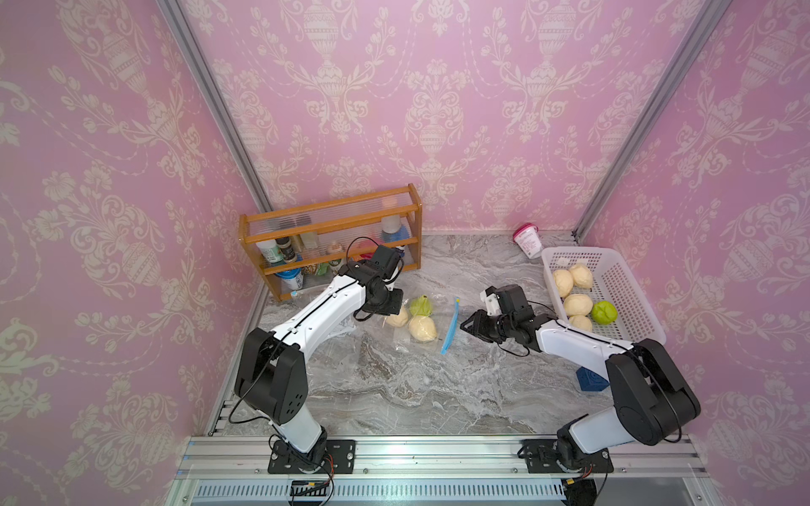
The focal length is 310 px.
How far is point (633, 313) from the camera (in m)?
0.938
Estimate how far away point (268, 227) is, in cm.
86.4
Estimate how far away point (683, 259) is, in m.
0.793
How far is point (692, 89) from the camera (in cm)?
76.9
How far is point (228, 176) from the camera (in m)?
0.928
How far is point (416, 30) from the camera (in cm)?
74.4
